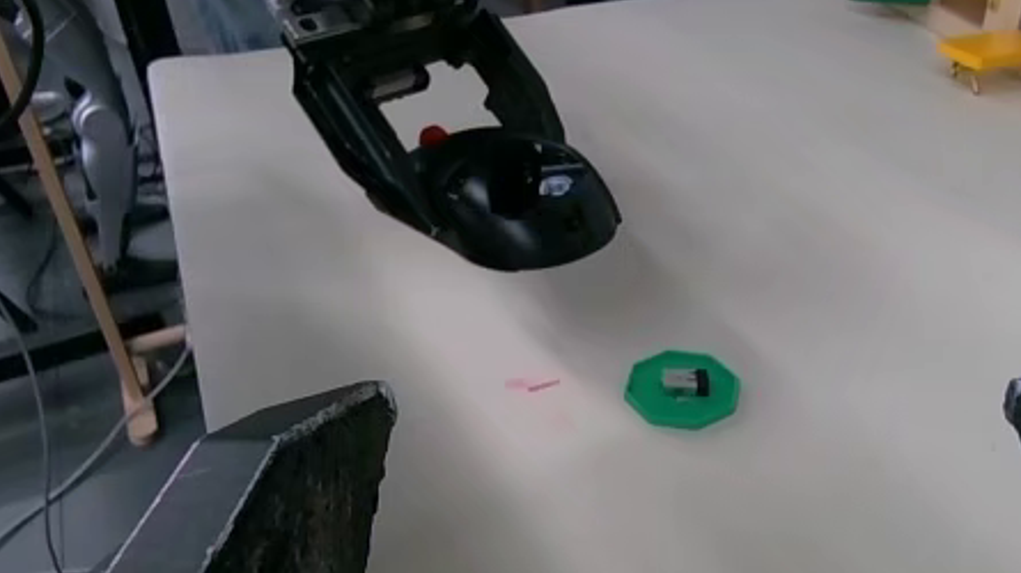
<question>need width of the small green octagonal disc
A. 3.1 cm
B. 6.7 cm
C. 4.6 cm
D. 2.1 cm</question>
<answer>C. 4.6 cm</answer>
